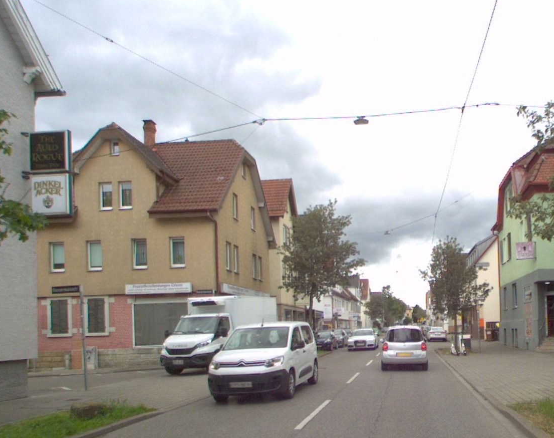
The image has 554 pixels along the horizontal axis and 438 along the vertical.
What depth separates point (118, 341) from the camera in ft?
85.0

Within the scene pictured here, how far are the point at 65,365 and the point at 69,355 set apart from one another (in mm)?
502

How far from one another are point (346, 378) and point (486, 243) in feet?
117

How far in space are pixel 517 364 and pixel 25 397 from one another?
1499 centimetres

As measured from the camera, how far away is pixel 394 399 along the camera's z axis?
369 inches

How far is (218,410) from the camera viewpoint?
31.7 ft

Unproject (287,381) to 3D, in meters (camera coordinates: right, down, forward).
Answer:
(0.23, 3.57, 10.69)

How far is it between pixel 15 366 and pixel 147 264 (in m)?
12.9

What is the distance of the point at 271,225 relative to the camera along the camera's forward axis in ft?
112

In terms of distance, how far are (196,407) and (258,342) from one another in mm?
3004

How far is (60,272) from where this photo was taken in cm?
2738

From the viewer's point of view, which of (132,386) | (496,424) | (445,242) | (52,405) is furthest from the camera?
(445,242)

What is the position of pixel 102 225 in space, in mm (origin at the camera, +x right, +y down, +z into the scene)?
(-8368, 589, 27147)

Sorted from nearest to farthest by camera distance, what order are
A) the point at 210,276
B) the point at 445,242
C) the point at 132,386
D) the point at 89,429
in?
the point at 89,429, the point at 132,386, the point at 210,276, the point at 445,242

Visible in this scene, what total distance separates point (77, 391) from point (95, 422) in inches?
294

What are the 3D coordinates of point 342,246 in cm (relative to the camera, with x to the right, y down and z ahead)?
(383, 149, 2805)

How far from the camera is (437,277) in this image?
88.5 feet

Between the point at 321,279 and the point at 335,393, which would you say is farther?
the point at 321,279

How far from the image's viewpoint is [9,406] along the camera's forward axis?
38.5 feet

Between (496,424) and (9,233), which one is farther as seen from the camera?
(9,233)

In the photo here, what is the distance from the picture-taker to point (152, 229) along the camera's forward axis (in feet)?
86.9

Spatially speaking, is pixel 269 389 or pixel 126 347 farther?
pixel 126 347

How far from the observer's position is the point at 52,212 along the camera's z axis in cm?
1365
